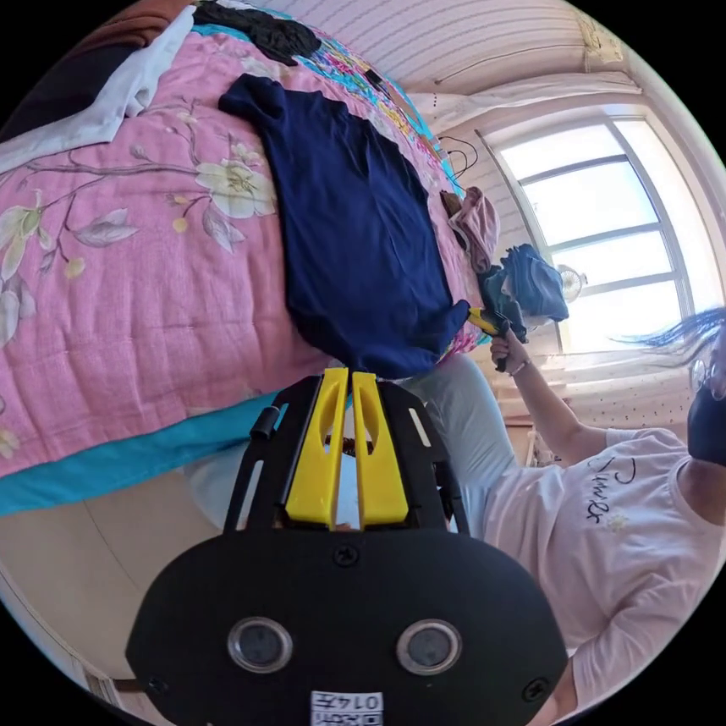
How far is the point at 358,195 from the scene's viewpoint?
349 millimetres

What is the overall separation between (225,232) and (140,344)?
12.8 cm

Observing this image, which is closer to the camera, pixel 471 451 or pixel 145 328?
pixel 145 328

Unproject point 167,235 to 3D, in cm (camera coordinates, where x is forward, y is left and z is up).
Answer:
(14.2, 16.4, 10.9)

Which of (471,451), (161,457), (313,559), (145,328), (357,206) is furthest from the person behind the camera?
(471,451)

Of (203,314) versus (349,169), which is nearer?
(203,314)

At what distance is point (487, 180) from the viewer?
141.5 cm

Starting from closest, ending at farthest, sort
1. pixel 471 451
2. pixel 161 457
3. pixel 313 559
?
pixel 313 559 → pixel 161 457 → pixel 471 451

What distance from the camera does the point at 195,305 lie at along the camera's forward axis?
16.2 cm

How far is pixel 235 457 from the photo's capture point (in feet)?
0.710

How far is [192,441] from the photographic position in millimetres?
172

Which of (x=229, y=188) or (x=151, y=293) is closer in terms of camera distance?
(x=151, y=293)

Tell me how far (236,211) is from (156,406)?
0.645 feet

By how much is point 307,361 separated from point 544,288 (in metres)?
0.922

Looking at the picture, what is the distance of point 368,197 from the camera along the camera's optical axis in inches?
14.59

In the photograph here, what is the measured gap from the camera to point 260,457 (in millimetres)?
72

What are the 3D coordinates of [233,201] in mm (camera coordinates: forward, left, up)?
(187, 130, 164)

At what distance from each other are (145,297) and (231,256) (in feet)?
0.285

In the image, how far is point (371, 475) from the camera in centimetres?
7.0

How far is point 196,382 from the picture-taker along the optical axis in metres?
0.165

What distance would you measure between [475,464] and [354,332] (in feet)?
1.330

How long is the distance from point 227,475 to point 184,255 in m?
0.209

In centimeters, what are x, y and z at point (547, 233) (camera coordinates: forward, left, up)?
(139.9, -148.3, 103.9)
